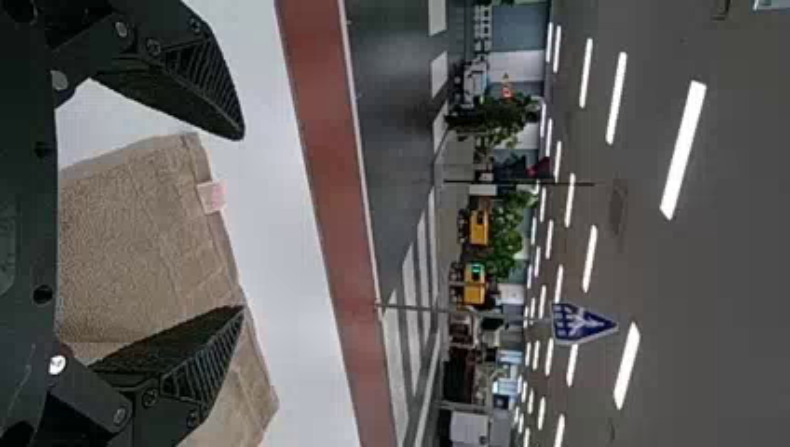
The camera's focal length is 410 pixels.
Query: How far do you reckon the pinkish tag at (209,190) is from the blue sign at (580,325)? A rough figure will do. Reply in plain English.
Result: Close to 3.4 metres.
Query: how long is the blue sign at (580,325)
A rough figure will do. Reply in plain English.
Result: About 0.5 metres.
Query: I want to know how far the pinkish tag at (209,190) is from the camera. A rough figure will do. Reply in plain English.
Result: The depth is 0.3 metres.
